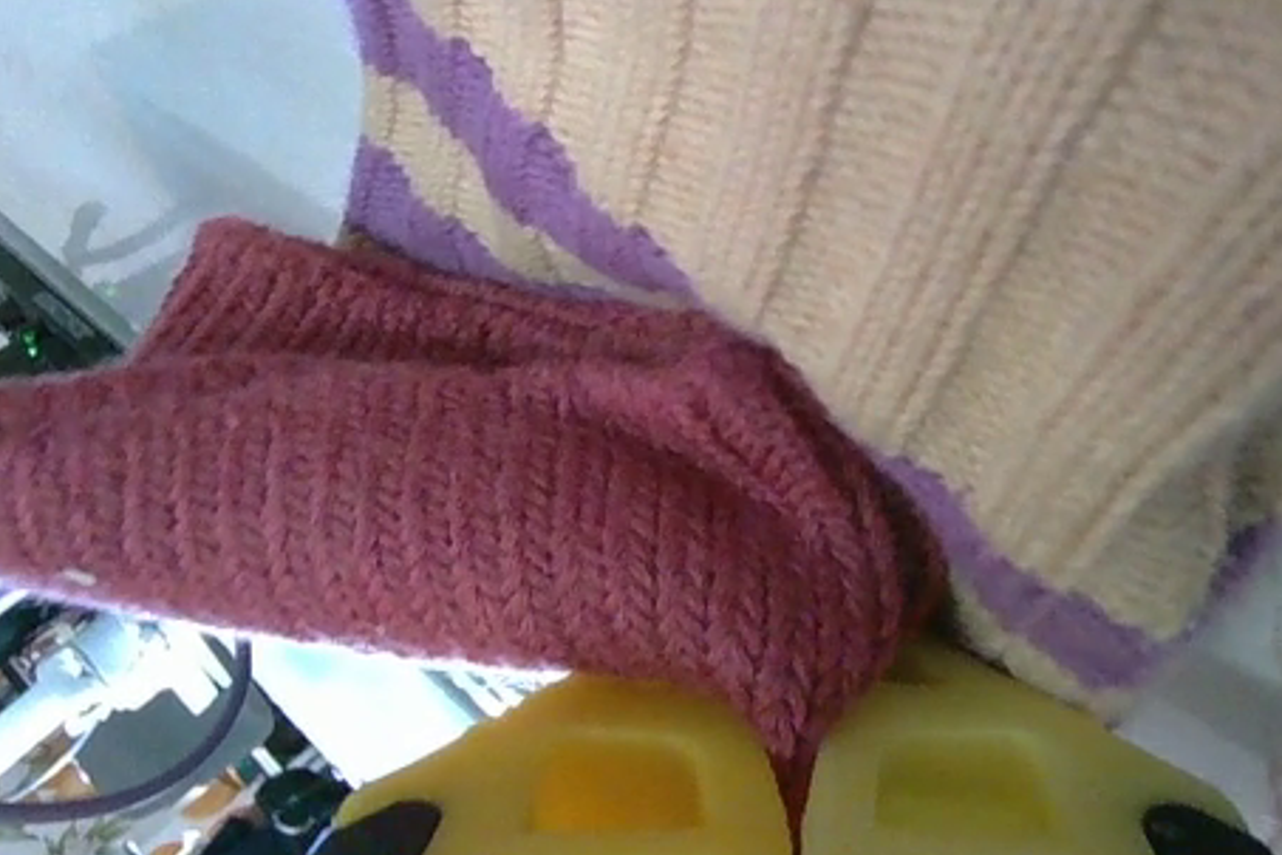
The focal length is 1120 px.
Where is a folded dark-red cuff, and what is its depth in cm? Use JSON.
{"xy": [445, 479], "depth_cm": 7.4}
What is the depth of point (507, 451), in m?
0.075
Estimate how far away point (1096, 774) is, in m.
0.066
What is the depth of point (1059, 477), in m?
0.064
